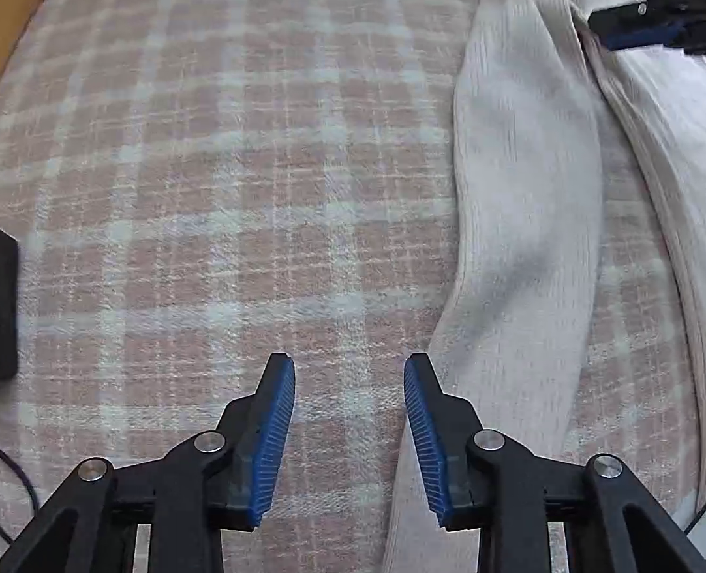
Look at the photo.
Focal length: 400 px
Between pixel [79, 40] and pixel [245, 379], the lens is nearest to pixel [245, 379].
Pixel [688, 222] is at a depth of 0.200 meters.
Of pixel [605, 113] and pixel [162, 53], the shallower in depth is pixel [162, 53].
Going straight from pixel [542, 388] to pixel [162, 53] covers 0.246 meters.
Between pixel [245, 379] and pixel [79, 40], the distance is 0.216 meters.
